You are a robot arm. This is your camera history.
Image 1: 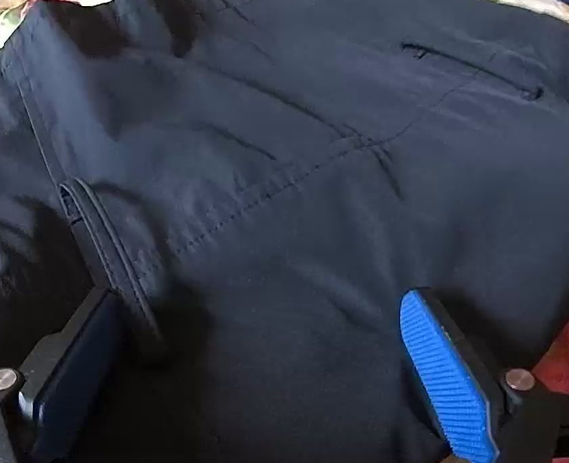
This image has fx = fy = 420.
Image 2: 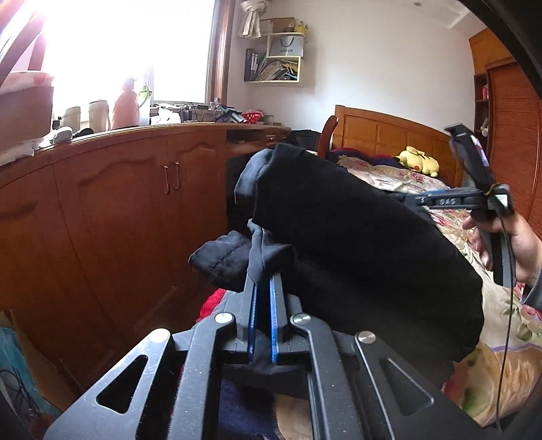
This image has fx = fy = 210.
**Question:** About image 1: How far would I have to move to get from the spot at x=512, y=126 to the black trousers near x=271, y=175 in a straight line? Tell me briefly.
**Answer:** Somewhere around 123 mm.

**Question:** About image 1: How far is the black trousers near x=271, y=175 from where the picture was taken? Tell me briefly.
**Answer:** About 145 mm from the camera.

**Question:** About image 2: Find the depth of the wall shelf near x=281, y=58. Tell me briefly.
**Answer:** Roughly 1491 mm.

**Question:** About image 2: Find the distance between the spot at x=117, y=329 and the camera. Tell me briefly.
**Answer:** 466 mm from the camera.

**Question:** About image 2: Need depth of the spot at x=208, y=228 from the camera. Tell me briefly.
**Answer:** 911 mm from the camera.

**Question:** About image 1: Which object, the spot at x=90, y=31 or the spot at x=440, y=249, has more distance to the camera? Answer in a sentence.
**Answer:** That's the spot at x=90, y=31.

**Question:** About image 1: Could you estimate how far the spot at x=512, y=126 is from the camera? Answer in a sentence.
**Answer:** That's 176 mm.

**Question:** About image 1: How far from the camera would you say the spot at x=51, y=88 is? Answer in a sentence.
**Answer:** It's 169 mm away.

